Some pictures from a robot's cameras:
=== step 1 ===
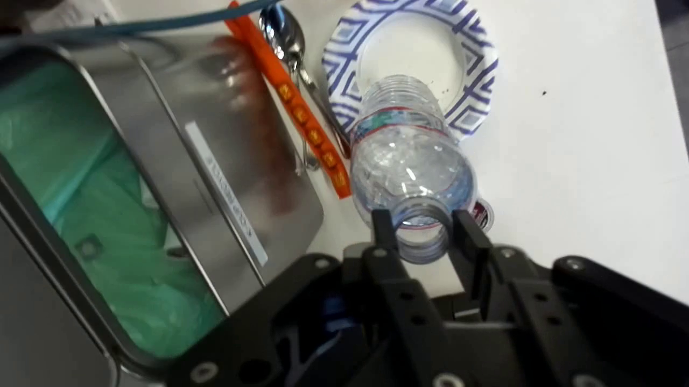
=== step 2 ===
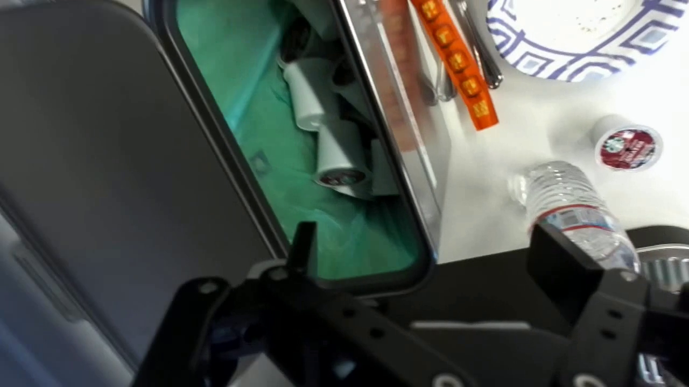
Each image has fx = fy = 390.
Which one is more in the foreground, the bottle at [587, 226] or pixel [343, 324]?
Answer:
Pixel [343, 324]
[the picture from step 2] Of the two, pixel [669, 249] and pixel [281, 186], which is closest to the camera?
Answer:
Pixel [281, 186]
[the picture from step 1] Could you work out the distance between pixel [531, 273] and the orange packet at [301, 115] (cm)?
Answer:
About 32.0 centimetres
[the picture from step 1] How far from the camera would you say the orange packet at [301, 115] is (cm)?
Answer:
About 40.1 centimetres
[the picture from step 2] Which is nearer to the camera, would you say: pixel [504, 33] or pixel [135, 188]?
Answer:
Pixel [135, 188]
